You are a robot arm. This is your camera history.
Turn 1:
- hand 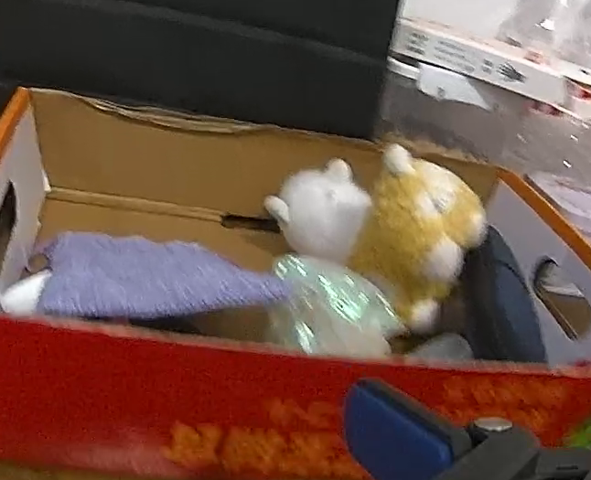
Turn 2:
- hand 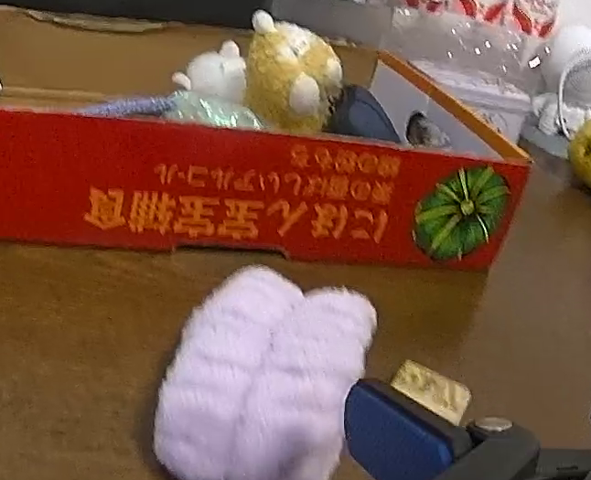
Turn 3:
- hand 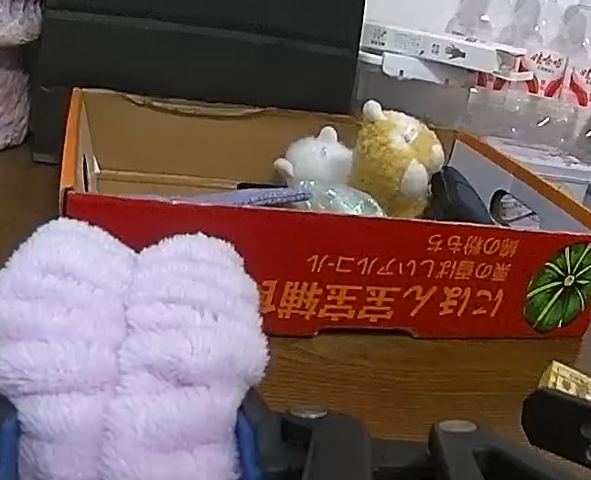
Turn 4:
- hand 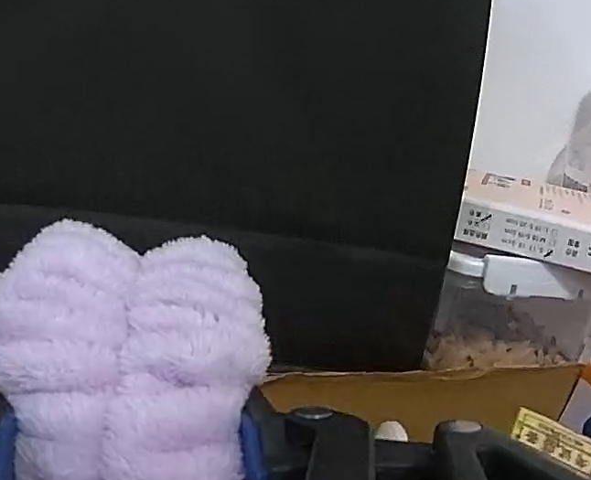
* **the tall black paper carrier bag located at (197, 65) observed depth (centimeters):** 26.8
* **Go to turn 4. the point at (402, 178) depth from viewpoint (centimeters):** 29.1
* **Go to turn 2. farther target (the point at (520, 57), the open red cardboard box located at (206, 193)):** point at (520, 57)
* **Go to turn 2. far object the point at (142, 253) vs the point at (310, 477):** point at (142, 253)
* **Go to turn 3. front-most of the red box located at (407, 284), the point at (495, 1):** red box located at (407, 284)
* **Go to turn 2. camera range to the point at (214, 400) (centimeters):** 19.3
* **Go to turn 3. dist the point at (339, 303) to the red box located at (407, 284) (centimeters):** 3.7
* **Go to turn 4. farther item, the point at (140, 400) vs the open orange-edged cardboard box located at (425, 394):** open orange-edged cardboard box located at (425, 394)
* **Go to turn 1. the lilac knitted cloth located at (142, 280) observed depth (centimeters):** 26.4
